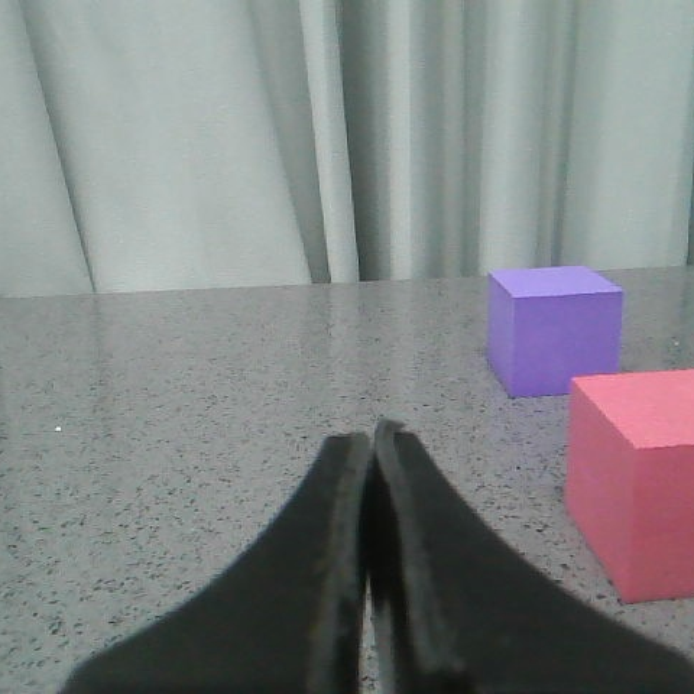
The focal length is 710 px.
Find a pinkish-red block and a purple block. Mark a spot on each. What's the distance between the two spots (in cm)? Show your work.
Pinkish-red block: pixel (690, 470), depth ≈ 22.8 cm
Purple block: pixel (555, 317), depth ≈ 38.7 cm
Offset in the image plane ≈ 4.8 cm
Depth offset = 38.7 - 22.8 = 15.9 cm
Distance = √(offset in the image plane² + depth offset²) = √(4.8² + 15.9²) = 16.6 cm
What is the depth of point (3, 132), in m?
0.599
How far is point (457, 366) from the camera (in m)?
0.450
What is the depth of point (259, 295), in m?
0.626
